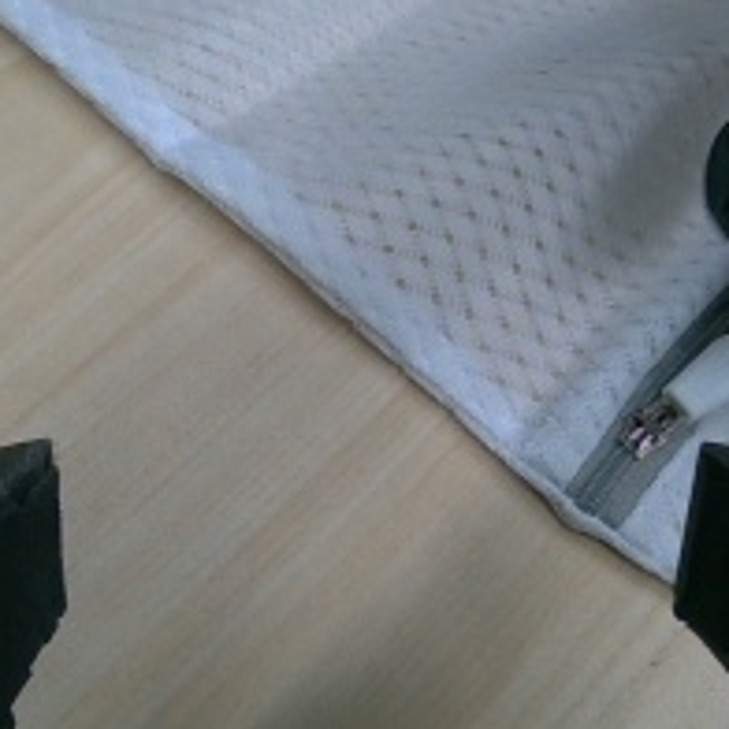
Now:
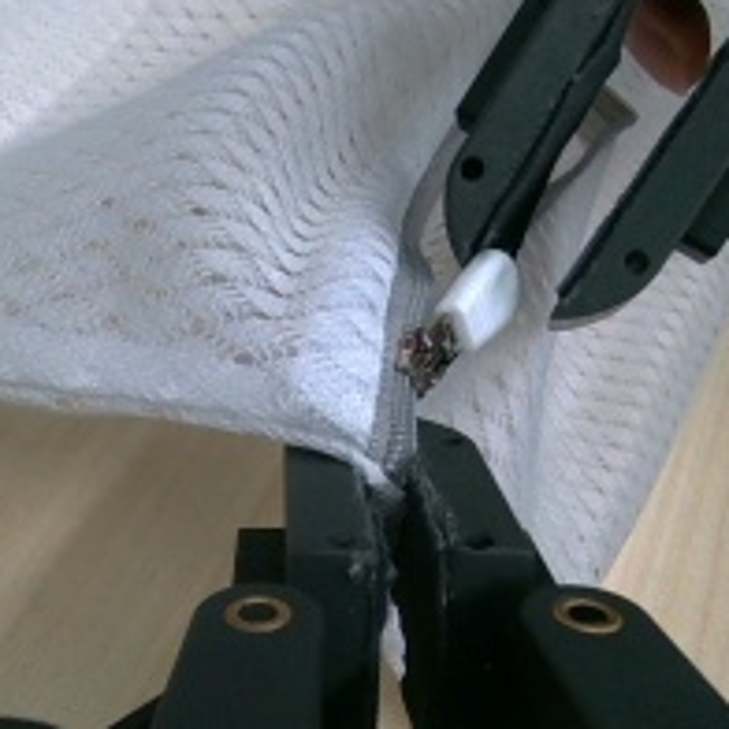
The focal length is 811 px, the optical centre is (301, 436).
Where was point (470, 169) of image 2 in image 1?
moved
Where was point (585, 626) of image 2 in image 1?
on the gripper
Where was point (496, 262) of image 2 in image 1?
moved
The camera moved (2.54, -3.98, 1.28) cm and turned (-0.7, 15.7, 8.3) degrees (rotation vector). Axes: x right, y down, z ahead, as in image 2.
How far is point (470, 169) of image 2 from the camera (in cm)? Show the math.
In image 1: it moved, so can't triangulate
Depth by eye ≈ 11.4 cm
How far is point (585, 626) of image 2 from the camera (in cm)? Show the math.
In image 1: it moves with the camera, so can't triangulate
Depth by eye ≈ 7.0 cm
